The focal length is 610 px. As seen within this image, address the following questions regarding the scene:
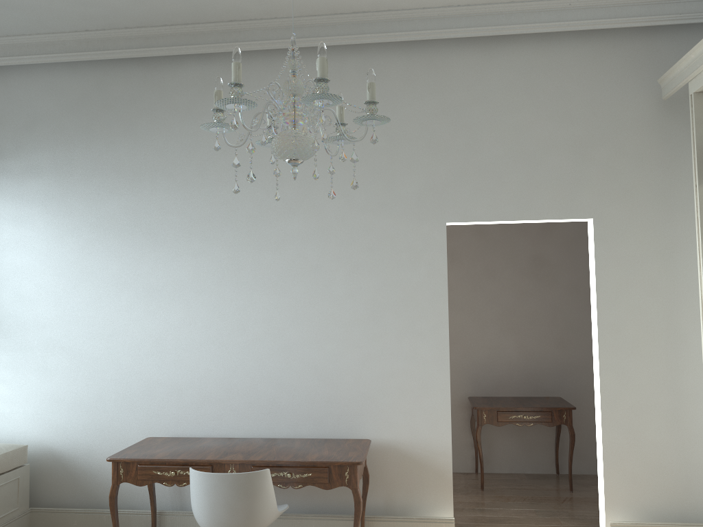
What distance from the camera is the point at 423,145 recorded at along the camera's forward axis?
3.92 metres

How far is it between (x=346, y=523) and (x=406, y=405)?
2.63 ft

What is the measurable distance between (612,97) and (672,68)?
0.40m

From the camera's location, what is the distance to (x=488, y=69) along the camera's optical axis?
12.8ft

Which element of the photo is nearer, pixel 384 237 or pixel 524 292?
pixel 384 237

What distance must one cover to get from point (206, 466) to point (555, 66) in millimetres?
3195

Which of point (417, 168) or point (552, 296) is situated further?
point (552, 296)

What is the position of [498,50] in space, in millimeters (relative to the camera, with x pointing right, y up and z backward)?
(941, 1368, -3908)

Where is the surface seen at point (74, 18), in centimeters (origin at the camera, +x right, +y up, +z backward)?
(-176, 156, -388)

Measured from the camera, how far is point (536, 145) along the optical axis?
384cm

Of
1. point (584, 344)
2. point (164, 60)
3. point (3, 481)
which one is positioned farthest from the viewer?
point (584, 344)

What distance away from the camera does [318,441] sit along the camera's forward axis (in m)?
3.70

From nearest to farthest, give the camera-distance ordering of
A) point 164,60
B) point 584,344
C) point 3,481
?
point 3,481, point 164,60, point 584,344

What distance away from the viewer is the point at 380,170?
12.9ft

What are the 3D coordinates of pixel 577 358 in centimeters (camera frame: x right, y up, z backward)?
(197, -83, -529)

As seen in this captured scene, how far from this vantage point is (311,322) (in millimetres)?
3930

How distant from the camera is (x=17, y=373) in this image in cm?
413

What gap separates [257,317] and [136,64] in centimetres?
193

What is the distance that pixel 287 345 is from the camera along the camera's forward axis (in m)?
3.94

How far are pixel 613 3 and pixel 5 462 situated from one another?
4662 mm

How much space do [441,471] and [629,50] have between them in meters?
2.88

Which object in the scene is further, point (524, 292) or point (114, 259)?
point (524, 292)

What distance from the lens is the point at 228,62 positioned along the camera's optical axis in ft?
13.5
